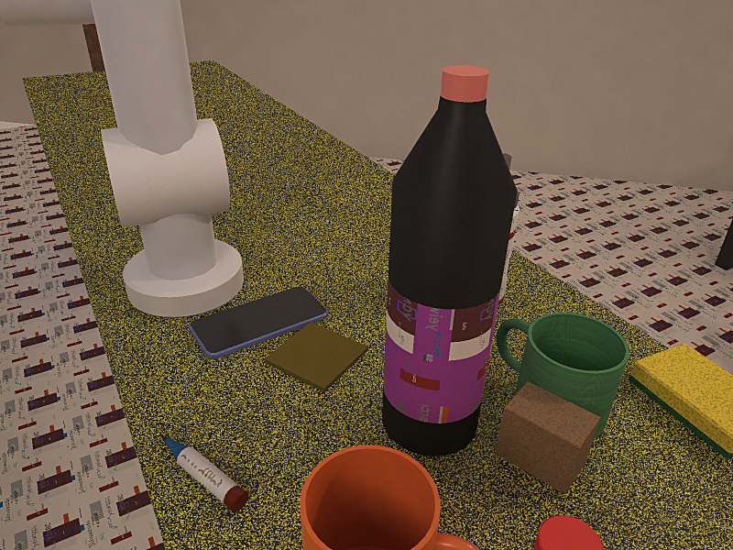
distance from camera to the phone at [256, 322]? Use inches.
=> 25.2 inches
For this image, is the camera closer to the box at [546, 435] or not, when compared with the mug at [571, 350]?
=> yes
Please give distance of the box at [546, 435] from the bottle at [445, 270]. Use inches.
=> 6.5 inches
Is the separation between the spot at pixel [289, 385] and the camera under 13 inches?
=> no
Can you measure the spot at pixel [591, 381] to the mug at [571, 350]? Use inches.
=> 3.4 inches
